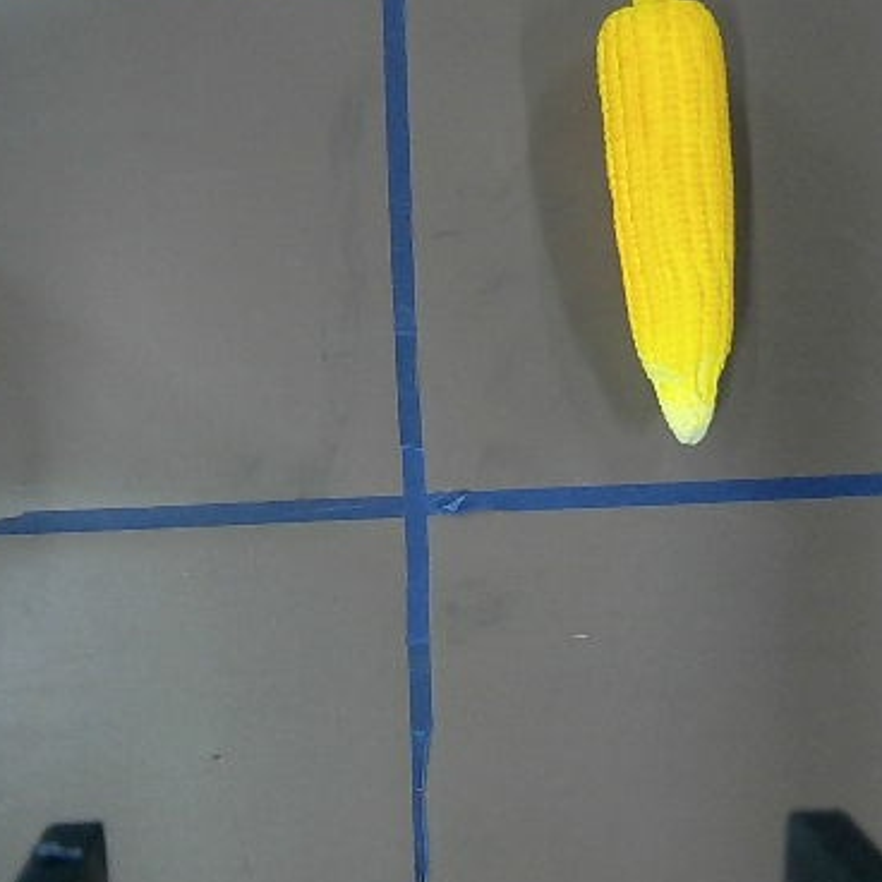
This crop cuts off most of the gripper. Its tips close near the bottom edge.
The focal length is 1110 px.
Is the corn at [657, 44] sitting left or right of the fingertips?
right

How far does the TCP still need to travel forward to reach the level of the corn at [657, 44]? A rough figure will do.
0.30 meters

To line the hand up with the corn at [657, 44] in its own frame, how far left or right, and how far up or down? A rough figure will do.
0.10 meters to the right / 0.19 meters up

